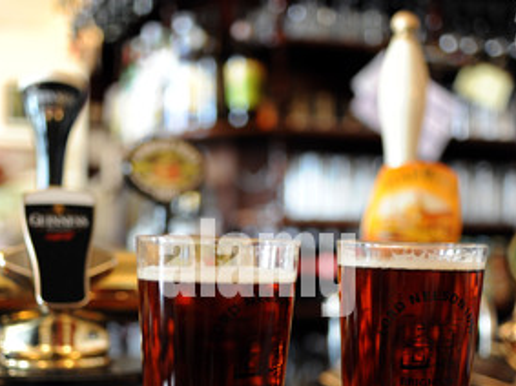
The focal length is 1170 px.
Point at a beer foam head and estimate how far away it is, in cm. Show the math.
Position in the image: (412, 255)
Edges: (340, 253), (485, 257)
Apparent size = √((485 − 340)² + (257 − 253)²) = 145 px
Actual size ≈ 8.7 cm
Distance = focal length × actual size ÷ apparent size = 1170 × 8.7 ÷ 145 = 70.2 cm
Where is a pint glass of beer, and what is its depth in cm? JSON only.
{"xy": [214, 370], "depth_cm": 66.9}
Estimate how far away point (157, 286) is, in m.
0.678
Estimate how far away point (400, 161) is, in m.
0.967
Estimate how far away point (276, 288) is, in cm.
67.8
